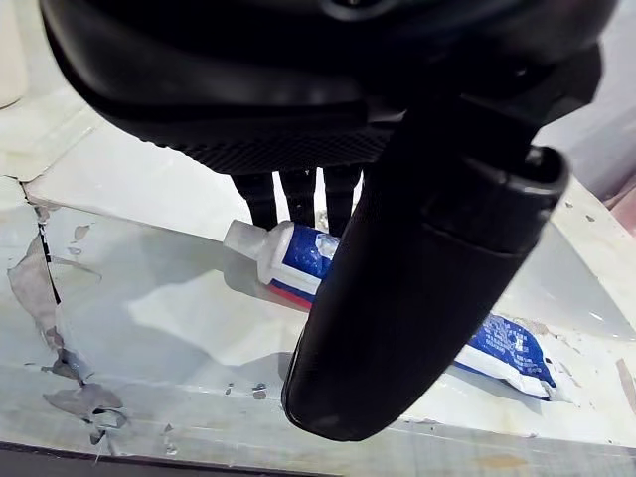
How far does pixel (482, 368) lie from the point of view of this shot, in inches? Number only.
6.8
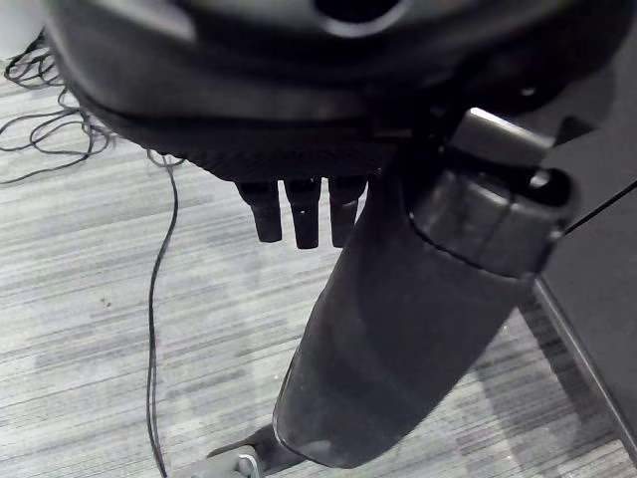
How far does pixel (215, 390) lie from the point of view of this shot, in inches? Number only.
22.1
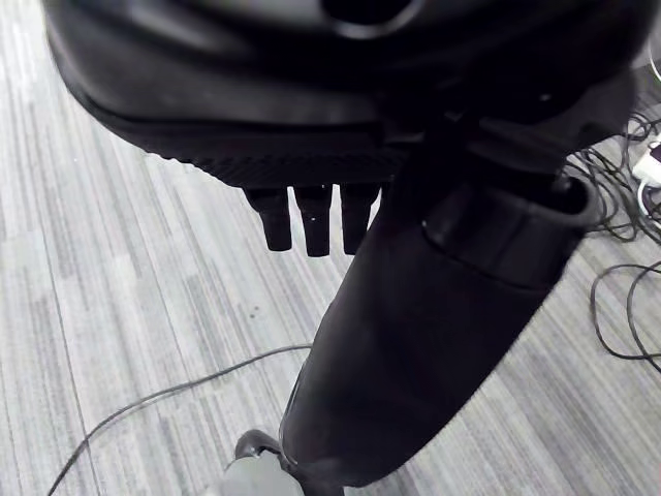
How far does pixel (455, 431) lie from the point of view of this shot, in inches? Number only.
22.4
